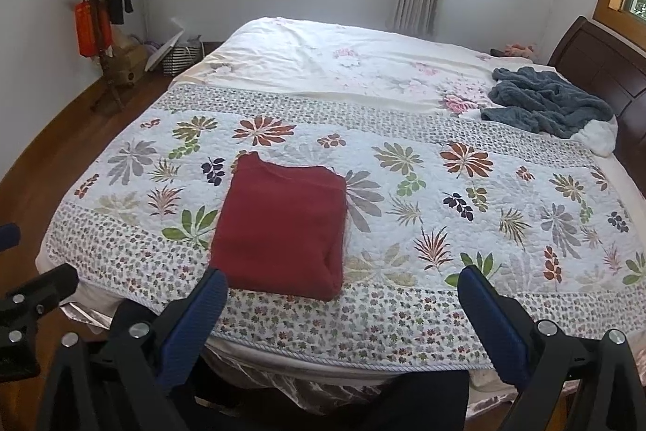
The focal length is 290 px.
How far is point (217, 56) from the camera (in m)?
1.171
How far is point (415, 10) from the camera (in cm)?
181.6
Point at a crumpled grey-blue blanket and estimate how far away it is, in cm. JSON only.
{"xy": [548, 99], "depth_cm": 107.7}
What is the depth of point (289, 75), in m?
1.088
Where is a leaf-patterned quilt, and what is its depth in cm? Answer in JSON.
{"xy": [436, 317], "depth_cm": 45.8}
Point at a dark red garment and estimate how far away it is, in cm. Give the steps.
Location: (282, 230)
Edge pixels: (219, 216), (343, 233)
Size in the image = sqrt((343 - 219)^2 + (233 - 216)^2) = 125 px
True size ≈ 25.1 cm
Distance from the camera = focal length * true size / size in the image = 290 * 25.1 / 125 = 58.2 cm
